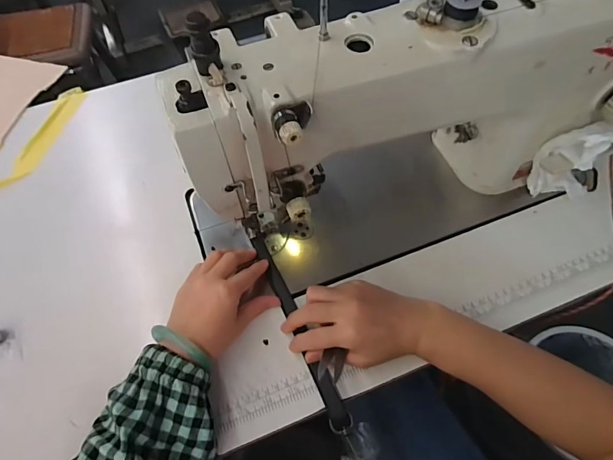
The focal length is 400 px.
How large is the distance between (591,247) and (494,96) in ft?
0.798

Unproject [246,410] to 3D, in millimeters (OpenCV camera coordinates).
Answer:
(-57, 173, 380)

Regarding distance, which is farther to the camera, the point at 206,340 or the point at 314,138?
the point at 206,340

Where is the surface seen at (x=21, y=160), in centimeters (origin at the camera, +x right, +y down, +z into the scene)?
(-38.4, -9.4, 53.7)

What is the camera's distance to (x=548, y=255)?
0.448 metres

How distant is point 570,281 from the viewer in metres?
0.425

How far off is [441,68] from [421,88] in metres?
0.019

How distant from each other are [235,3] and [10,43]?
1198mm

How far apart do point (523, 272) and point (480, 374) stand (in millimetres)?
137

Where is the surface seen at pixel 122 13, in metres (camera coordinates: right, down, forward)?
(-0.864, -1.016, 1.865)

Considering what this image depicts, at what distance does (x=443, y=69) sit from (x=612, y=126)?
227mm

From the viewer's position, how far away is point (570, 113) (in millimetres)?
389

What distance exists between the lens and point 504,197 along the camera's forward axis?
49.4 cm

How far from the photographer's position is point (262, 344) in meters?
0.410

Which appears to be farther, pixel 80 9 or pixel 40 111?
pixel 80 9

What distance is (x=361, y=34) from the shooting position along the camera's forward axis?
0.296m

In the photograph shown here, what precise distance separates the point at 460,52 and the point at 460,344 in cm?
25.3

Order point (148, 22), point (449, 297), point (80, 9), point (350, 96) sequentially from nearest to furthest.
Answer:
point (350, 96), point (449, 297), point (80, 9), point (148, 22)

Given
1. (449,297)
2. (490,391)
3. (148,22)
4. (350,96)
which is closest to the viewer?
(350,96)

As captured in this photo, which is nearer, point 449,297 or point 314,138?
point 314,138

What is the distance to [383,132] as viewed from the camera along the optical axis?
321 millimetres

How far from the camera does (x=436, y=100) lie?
1.023ft

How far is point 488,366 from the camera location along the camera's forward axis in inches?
14.42
